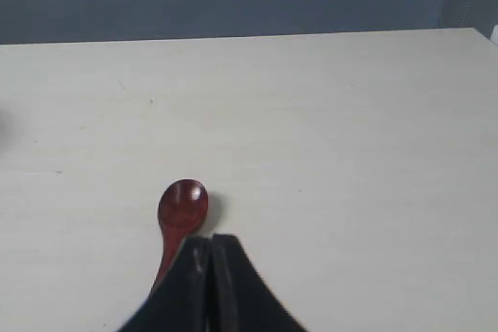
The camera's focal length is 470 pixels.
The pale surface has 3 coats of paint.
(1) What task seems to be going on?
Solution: The gripper seems to be reaching for a dark red spoon.
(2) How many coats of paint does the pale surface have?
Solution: 3 coats
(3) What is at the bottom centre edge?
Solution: a black gripper
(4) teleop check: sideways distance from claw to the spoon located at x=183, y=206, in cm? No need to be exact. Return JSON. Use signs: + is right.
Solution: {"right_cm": -2}
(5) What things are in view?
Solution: dark red spoon, white tabletop, black gripper
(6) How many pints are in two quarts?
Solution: 4 pints
